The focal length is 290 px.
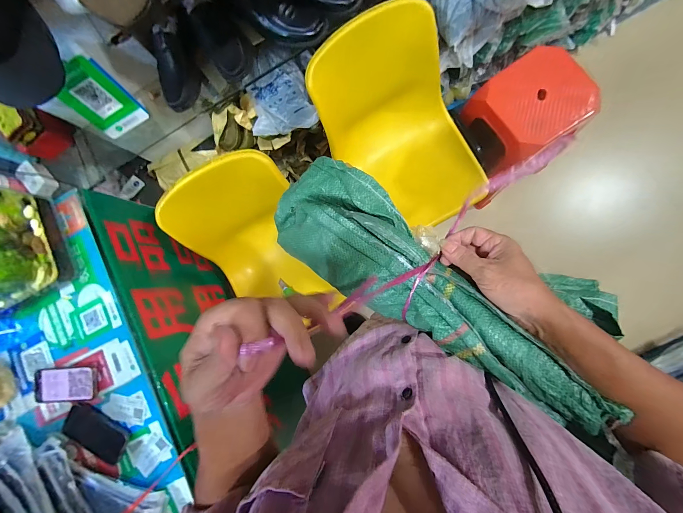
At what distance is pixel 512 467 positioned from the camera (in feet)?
0.667

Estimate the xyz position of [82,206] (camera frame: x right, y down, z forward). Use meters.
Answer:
(-0.611, -0.117, 0.676)

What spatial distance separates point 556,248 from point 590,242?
135mm

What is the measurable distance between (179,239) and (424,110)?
827 mm

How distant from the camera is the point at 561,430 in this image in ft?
0.820

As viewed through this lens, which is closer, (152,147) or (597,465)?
(597,465)

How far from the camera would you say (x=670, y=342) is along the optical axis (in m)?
1.137

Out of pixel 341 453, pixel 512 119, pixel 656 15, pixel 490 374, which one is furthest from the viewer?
pixel 656 15

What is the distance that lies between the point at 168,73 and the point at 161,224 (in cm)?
35.8

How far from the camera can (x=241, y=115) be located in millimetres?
869

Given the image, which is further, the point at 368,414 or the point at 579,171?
the point at 579,171

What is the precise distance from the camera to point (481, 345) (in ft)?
1.000

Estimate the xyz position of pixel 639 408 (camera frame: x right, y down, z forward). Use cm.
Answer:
(27.0, 13.8, 26.0)

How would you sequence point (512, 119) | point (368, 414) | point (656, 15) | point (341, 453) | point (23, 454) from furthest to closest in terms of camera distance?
point (656, 15)
point (512, 119)
point (23, 454)
point (368, 414)
point (341, 453)

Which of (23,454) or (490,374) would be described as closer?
(490,374)

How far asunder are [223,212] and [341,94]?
466mm

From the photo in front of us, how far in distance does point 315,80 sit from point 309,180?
45.2 cm

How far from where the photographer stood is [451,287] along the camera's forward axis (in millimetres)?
332

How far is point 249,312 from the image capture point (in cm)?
20.0

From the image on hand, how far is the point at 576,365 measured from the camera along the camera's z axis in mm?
289

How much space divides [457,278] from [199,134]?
0.968m

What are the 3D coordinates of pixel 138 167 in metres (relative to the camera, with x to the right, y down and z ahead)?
(-0.731, -0.320, 1.035)

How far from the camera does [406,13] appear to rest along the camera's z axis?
0.684 meters
